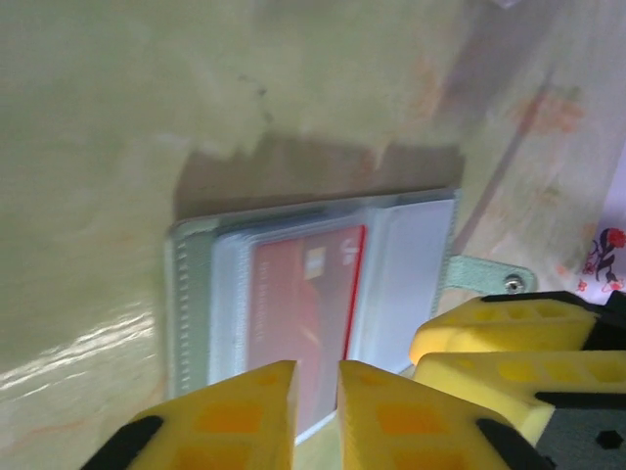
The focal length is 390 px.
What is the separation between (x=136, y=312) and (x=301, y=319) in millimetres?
55

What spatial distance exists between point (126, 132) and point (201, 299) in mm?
47

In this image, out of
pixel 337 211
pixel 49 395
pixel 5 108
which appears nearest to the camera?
pixel 5 108

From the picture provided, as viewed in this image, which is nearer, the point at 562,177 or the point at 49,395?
the point at 49,395

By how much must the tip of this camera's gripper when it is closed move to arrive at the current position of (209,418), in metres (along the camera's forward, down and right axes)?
(-0.029, 0.002, -0.019)

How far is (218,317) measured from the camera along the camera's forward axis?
11.1 cm

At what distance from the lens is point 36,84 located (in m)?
0.074

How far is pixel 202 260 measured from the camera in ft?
0.341

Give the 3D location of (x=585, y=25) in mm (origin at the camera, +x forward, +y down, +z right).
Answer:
(280, -153, 200)

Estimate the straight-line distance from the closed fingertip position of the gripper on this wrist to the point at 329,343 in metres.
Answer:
0.058

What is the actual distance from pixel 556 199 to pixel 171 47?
378 millimetres

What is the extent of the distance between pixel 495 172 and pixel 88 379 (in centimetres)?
23.7

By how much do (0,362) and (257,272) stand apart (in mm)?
63

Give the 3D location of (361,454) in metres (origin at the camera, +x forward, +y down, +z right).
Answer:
(0.058, 0.033, 0.007)

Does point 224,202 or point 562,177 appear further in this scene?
point 562,177

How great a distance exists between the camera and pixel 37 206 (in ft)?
0.263

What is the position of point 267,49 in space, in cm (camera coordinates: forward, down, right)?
(10.7, -5.2, -1.3)

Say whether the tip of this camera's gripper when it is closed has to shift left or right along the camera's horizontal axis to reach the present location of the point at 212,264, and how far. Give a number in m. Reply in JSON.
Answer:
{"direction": "left", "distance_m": 0.029}

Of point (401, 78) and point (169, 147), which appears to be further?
point (401, 78)

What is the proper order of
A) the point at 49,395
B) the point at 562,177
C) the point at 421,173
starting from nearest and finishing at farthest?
the point at 49,395 → the point at 421,173 → the point at 562,177

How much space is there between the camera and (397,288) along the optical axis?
0.178 m

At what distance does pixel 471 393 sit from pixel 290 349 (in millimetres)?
60

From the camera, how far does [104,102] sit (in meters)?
0.083

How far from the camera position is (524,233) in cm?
32.0

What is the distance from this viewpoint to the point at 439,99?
0.174 metres

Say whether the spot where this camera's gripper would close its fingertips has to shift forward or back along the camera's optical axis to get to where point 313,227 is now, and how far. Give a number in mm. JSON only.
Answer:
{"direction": "forward", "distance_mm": 32}

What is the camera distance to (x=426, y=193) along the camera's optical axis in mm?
187
